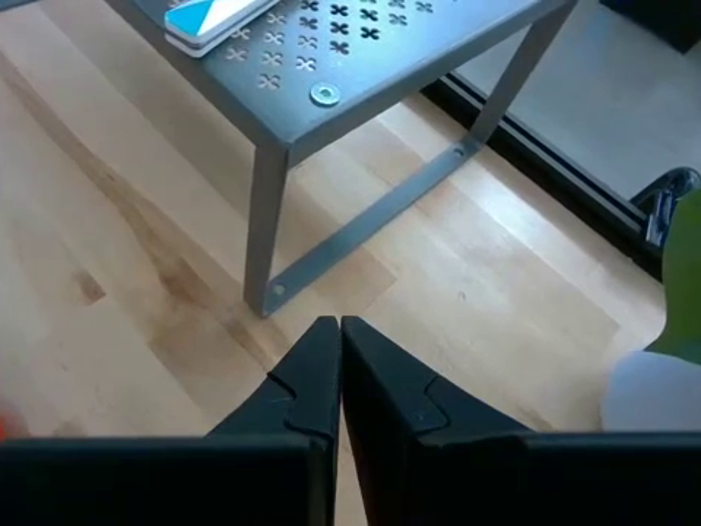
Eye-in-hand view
**Report the depth value at the point at (300, 382). Answer in a sentence.**
As far as I can tell, the point at (300, 382) is 72 mm from the camera.

**I want to know how far the point at (532, 171) is from the camera. Answer in a sentence.**
The image puts the point at (532, 171) at a depth of 352 mm.

**Would the point at (485, 291) be more than 180 mm from the camera in this shot? (yes/no)**
Yes.

**Let me know the depth of the point at (599, 430). Answer in a sentence.**
Relative to the camera, the point at (599, 430) sits at a depth of 270 mm.

**Which is farther away in this picture, the point at (678, 129) or the point at (73, 222)? Answer in a sentence.**
Of the point at (678, 129) and the point at (73, 222), the one sitting further away is the point at (678, 129).

**Depth estimate for the point at (365, 233), please. Answer in a sentence.**
The point at (365, 233) sits 297 mm from the camera.

